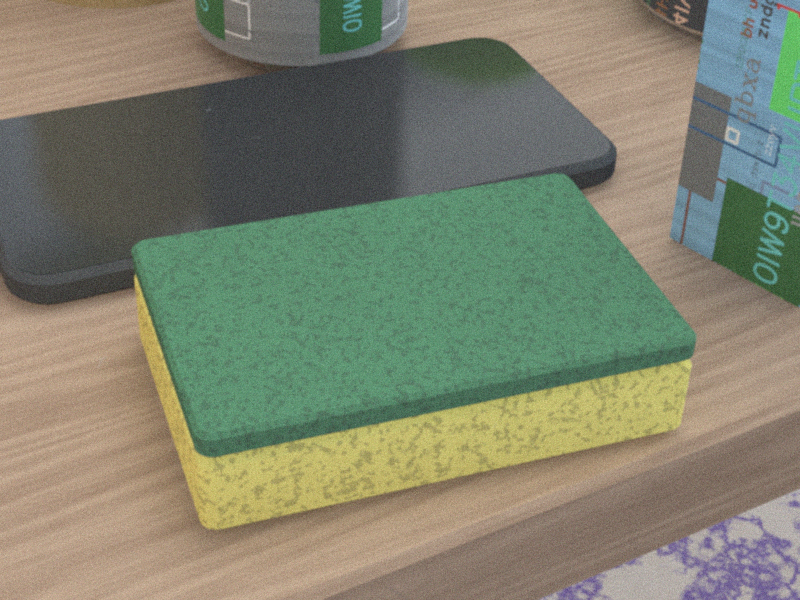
Input: Give the depth of the phone at x=273, y=155 relative to the camera. Tell me briefly.
Output: Roughly 0.374 meters from the viewpoint.
Input: I'd like the distance from the camera to the sponge at x=402, y=345. Answer in a sentence.
Output: That's 0.285 meters.
Input: What's the depth of the spot at pixel x=614, y=384 in this frame? Tell me briefly.
Output: About 0.289 meters from the camera.
Input: What distance separates the spot at pixel x=380, y=311 from the camera? Tell me briefly.
Output: Roughly 0.294 meters.
Input: Quick sanity check: the spot at pixel x=195, y=274 more than 0.7 meters out from the camera?
Output: No
Input: Which lies at the greater depth: the spot at pixel x=216, y=157 or the spot at pixel x=199, y=267? Tell me briefly.
Output: The spot at pixel x=216, y=157, I'd say.
